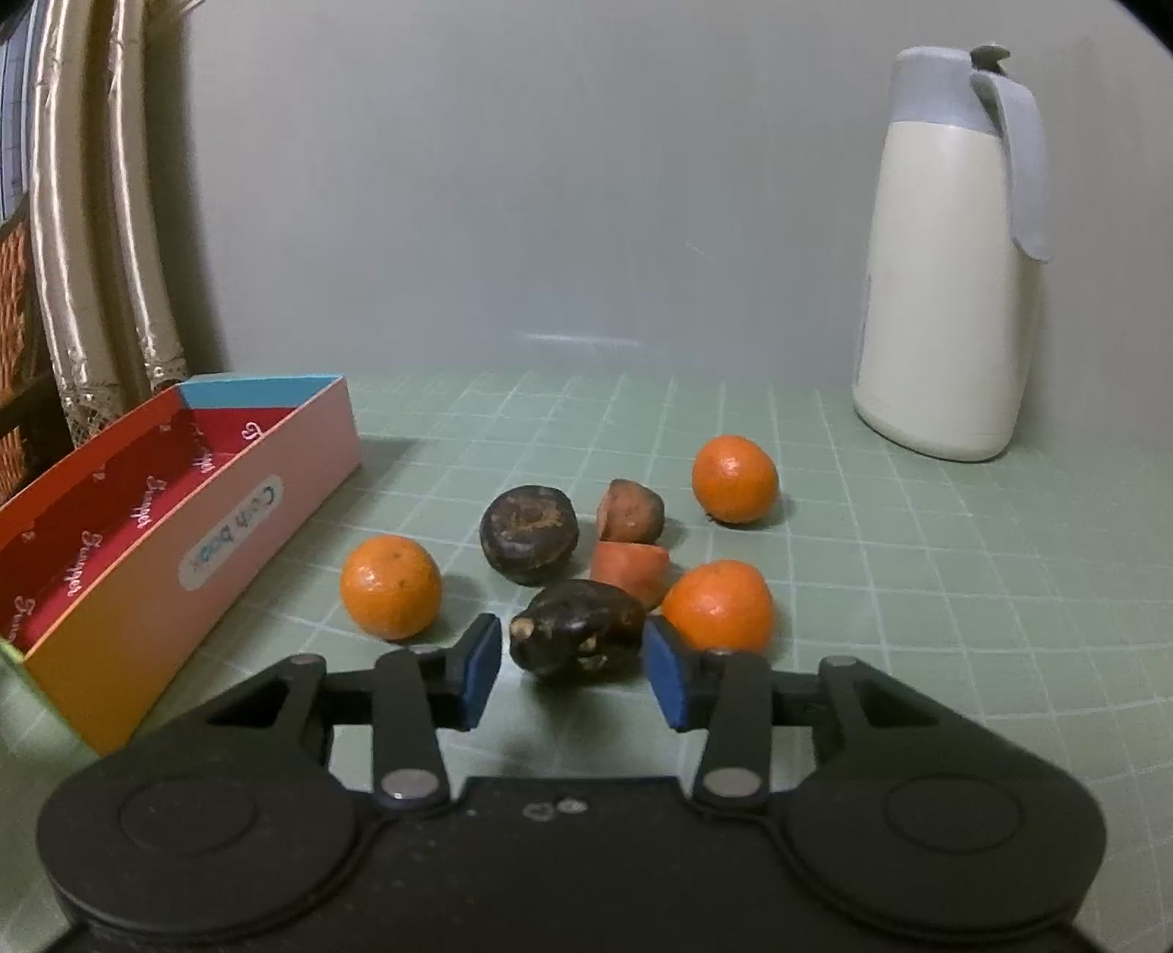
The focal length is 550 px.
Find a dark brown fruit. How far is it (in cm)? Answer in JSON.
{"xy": [531, 524], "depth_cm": 21.9}
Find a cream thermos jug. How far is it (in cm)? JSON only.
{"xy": [959, 220], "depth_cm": 21.7}
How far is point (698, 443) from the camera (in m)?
0.319
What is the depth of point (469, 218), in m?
0.434
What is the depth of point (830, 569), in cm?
21.7
